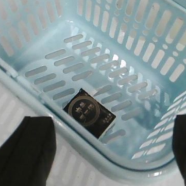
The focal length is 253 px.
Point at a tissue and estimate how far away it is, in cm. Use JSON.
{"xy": [89, 113], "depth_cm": 38.3}
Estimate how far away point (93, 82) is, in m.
0.443
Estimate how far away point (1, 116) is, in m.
0.409
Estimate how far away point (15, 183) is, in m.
0.073
